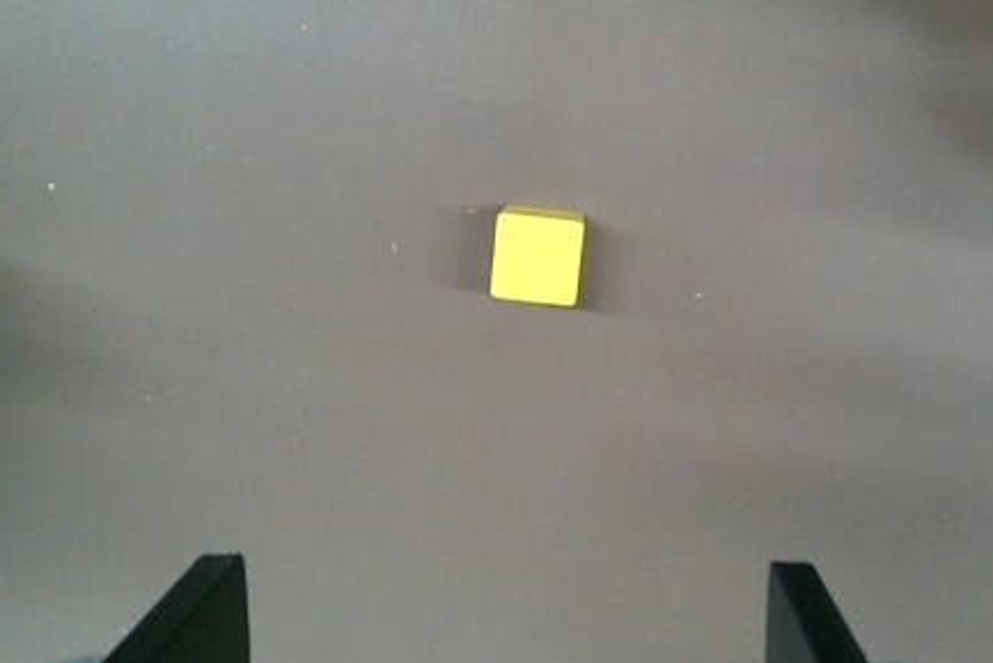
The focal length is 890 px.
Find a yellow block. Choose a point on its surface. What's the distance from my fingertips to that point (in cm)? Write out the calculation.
Where the fingertips would meet: at (516, 583), depth: about 16.4 cm
Yellow block: at (540, 239), depth: about 50.9 cm
Ahead = object depth - fingertip depth = 50.9 - 16.4 = 34.5 cm
Right of the fingertips: about -0.9 cm
Down from the fingertips: about -7.2 cm
Total distance = sqrt(ahead^2 + right^2 + down^2) = sqrt(34.5^2 + (-0.9)^2 + (-7.2)^2) = 35.3 cm
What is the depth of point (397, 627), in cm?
60.7
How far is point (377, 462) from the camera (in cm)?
58.6
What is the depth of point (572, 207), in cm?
55.4
